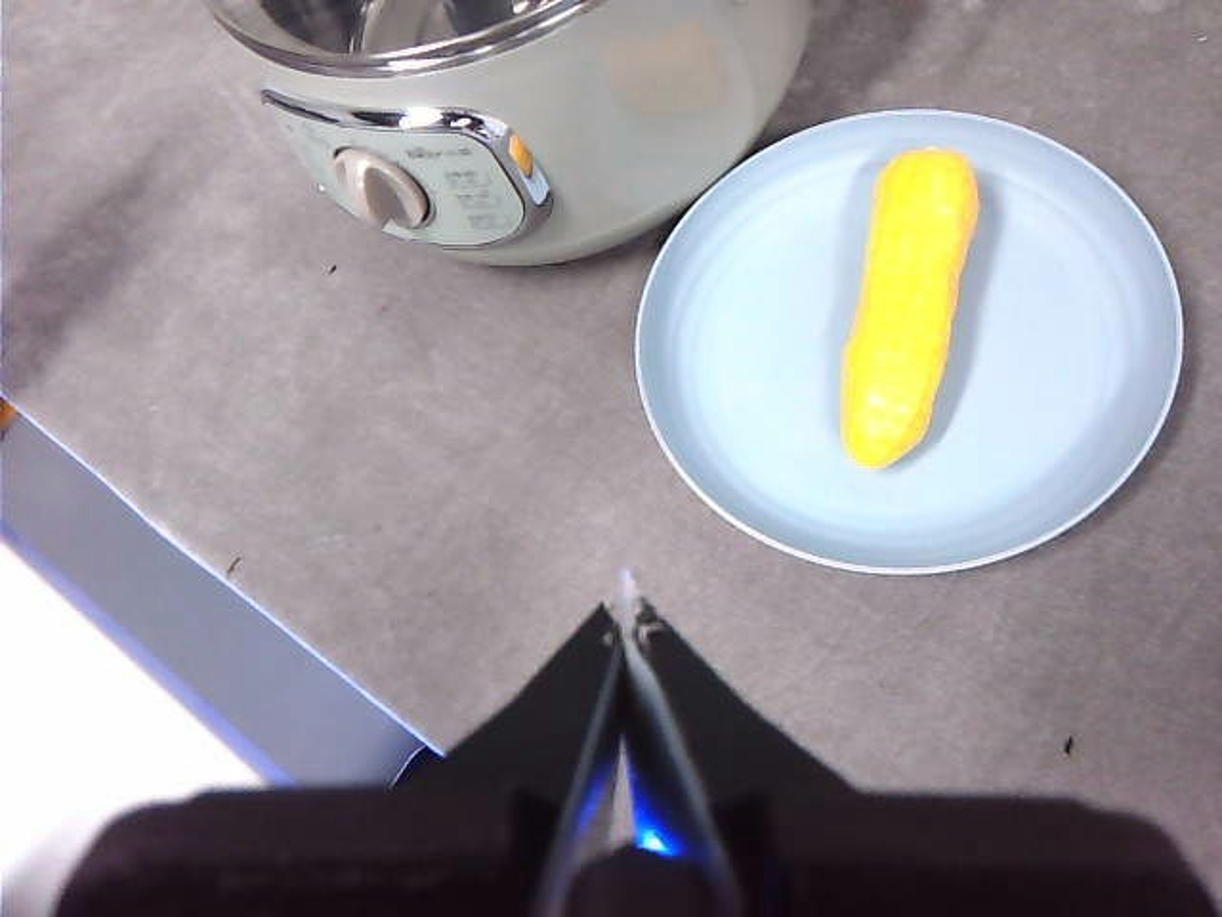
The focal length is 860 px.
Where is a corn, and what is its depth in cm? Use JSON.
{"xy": [909, 302], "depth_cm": 31.9}
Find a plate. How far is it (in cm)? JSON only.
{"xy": [1070, 438], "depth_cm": 32.0}
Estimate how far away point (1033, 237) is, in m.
0.35
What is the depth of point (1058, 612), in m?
0.30
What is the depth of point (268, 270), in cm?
45.7
